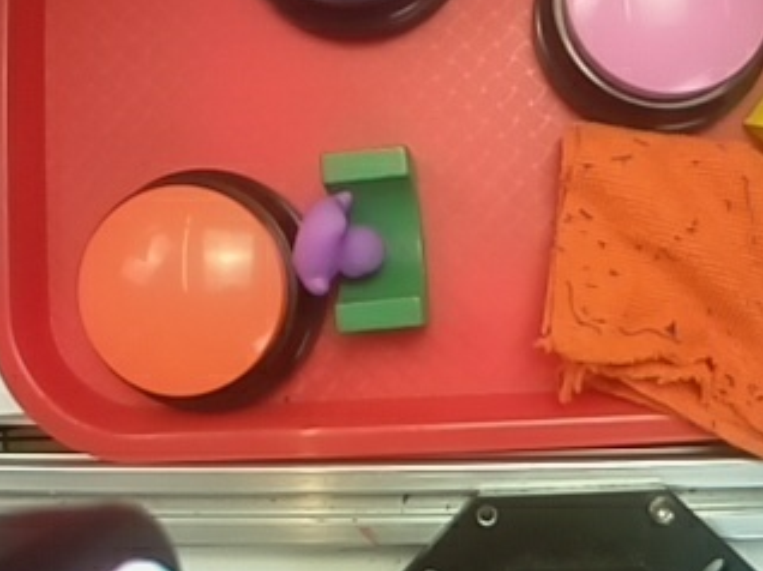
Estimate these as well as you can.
Input: Looking from the camera, should the label 'the orange button @ 185,272 is on the right of the green block @ 387,301' be rejected?
Output: yes
Input: Which side of the green block @ 387,301, right or left, should a spoon go if it must sit between the green block @ 387,301 and the orange button @ 185,272 in the picture?
Output: left
Input: Moving the tray @ 142,61 which way, right or left, would make it more off-centre in the picture?
Output: left
